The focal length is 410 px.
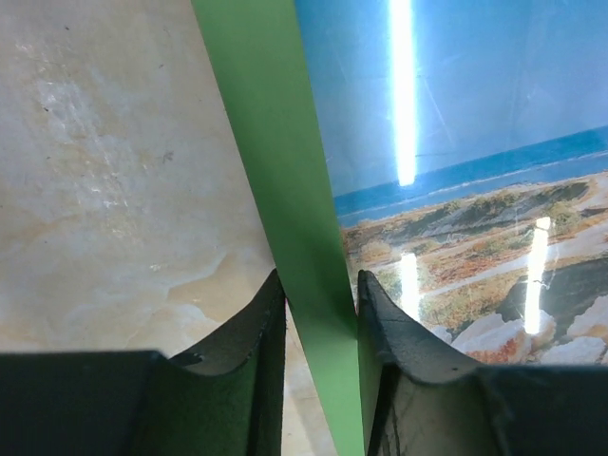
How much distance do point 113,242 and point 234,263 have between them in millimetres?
41

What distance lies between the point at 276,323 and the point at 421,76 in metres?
0.087

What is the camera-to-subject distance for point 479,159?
0.146 meters

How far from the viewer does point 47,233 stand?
134mm

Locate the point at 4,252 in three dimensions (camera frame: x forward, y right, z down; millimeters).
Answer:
(135, -96, 8)

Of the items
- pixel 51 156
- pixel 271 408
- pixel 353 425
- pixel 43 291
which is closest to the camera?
pixel 271 408

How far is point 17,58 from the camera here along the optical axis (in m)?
0.108

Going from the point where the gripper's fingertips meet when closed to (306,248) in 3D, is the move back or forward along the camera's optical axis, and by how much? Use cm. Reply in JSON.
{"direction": "back", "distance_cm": 2.5}

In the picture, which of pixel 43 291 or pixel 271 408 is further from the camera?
pixel 43 291

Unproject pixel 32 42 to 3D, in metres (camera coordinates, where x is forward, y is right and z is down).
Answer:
(0.106, -0.068, -0.047)

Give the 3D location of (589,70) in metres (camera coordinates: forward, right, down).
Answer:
(0.135, 0.098, -0.054)

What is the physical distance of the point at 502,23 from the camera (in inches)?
4.79

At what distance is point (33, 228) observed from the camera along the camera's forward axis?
5.21 inches

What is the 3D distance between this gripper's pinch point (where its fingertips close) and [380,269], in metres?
0.029

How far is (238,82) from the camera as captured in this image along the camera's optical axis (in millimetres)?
98

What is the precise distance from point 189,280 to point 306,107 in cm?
8.3

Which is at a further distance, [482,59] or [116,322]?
[116,322]

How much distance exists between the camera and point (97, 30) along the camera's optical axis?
107 mm

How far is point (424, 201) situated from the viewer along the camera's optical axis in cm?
15.3

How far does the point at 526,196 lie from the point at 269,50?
12.0 cm

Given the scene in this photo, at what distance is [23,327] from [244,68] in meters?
0.126

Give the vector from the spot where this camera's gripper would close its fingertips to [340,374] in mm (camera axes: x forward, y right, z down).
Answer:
(5, 6, 36)

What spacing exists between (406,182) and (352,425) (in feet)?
0.339

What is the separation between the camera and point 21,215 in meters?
0.130

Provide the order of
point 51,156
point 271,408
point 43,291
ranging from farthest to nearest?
point 43,291 > point 51,156 > point 271,408

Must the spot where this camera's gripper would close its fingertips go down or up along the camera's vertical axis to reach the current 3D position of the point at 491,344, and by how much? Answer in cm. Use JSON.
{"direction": "down", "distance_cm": 4.1}

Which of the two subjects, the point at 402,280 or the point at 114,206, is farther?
the point at 402,280
